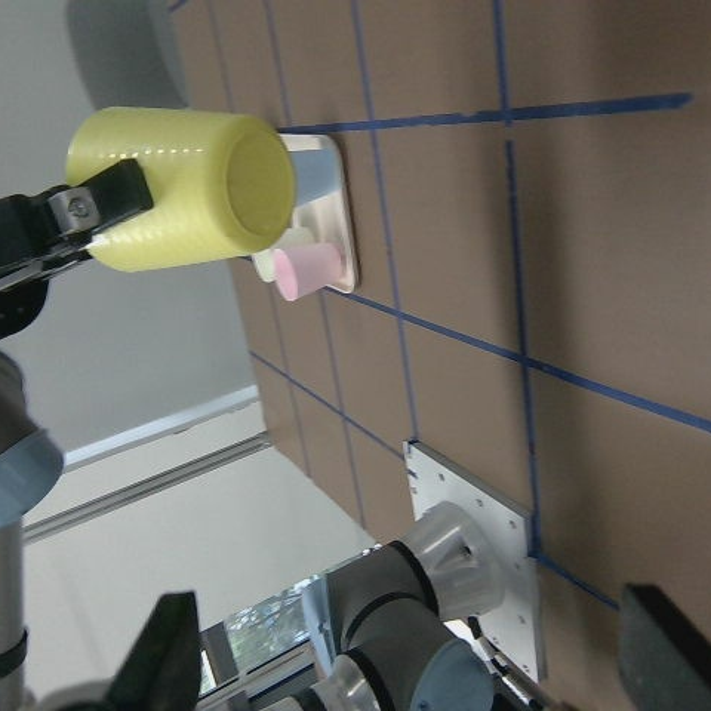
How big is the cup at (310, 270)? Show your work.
Real size ≈ 9.5 cm
Edge pixels: (276, 275), (342, 266)
Size in pixels = √((342 − 276)² + (275 − 266)²) = 67 px
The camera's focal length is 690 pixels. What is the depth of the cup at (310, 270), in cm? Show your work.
Distance = focal length × real size ÷ size in pixels = 690 × 9.5 ÷ 67 = 97.8 cm
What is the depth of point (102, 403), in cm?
207.3
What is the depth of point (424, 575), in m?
0.839
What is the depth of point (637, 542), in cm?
64.3
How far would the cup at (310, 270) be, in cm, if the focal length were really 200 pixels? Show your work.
Distance = focal length × real size ÷ size in pixels = 200 × 9.5 ÷ 67 = 28.4 cm
